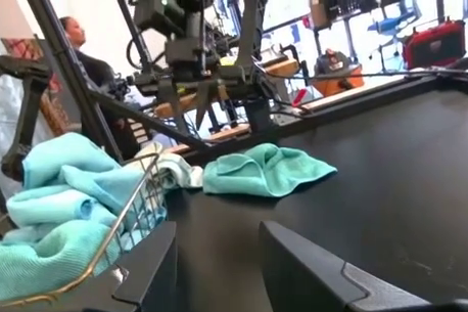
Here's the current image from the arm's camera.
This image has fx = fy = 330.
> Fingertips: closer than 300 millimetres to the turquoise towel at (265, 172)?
No.
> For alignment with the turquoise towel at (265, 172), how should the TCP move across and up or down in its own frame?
101 millimetres right, then 121 millimetres down.
